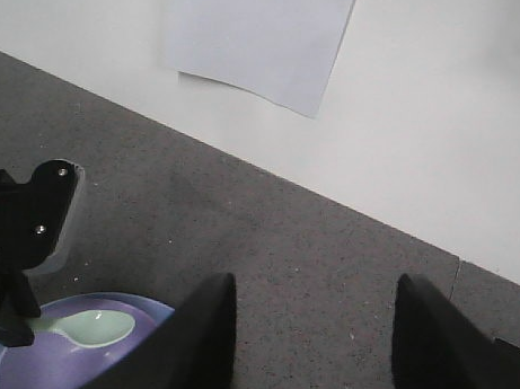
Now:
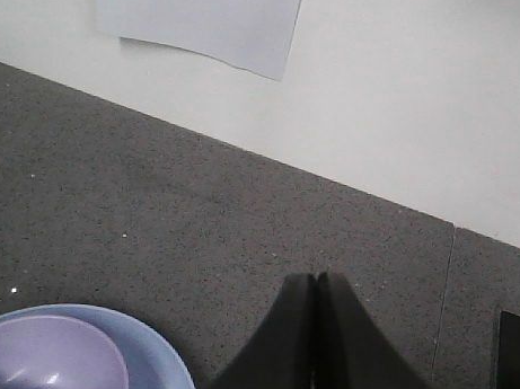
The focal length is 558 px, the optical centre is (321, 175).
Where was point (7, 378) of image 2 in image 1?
[69, 349]
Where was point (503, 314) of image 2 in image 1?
[496, 340]
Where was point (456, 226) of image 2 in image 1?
[461, 259]
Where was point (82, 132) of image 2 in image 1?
[139, 150]
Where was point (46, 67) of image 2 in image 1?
[113, 91]
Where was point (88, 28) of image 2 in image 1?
[153, 62]
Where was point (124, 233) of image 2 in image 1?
[170, 240]
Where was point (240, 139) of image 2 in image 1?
[274, 166]
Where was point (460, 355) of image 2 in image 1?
hidden
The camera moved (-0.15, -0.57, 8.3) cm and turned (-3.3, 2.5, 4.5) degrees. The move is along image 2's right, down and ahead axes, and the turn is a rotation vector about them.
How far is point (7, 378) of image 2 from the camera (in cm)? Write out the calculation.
Match in image 1: (69, 349)
Lens distortion: small
Corrected for the turn = (69, 349) rotated by (3.3, -2.5, -4.5) degrees = (57, 338)
Shift in x = 57 - 7 = 50 px
Pixels from centre = 57 - 321 = -264 px
Depth = (focal length * move right - pixels from centre * move ahead) / shift = (558 * (-0.15) - (-264) * 8.3) / 50 = (-83.7 - (-2191.2)) / 50 = 2107.5 / 50 = 42.1 cm
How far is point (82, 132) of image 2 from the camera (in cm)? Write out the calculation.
Match in image 1: (139, 150)
Lens distortion: small
Corrected for the turn = (139, 150) rotated by (3.3, -2.5, -4.5) degrees = (108, 133)
Shift in x = 108 - 82 = 26 px
Pixels from centre = 108 - 321 = -213 px
Depth = (focal length * move right - pixels from centre * move ahead) / shift = (558 * (-0.15) - (-213) * 8.3) / 26 = (-83.7 - (-1767.9)) / 26 = 1684.2 / 26 = 64.8 cm
